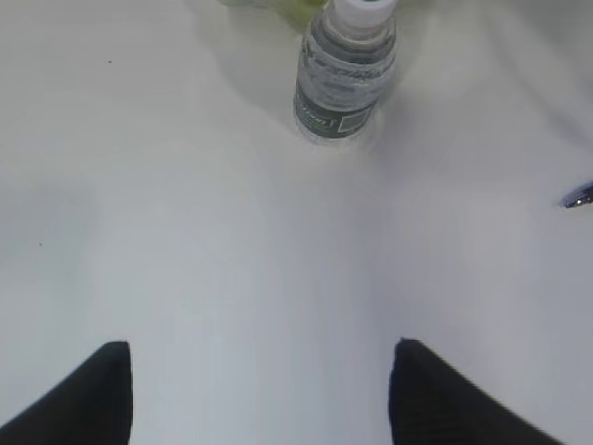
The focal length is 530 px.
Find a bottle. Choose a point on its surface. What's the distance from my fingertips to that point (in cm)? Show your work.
Where the fingertips would meet: at (261, 379), depth ≈ 12.0 cm
Bottle: at (346, 63), depth ≈ 30.4 cm
Ahead = object depth - fingertip depth = 30.4 - 12.0 = 18.4 cm
Right of the fingertips ≈ 5.3 cm
Down from the fingertips ≈ -13.3 cm
Total distance = √(ahead² + right² + down²) = √(18.4² + 5.3² + (-13.3)²) = 23.3 cm
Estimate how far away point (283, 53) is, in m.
0.444
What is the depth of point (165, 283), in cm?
42.0
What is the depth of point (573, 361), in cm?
39.8
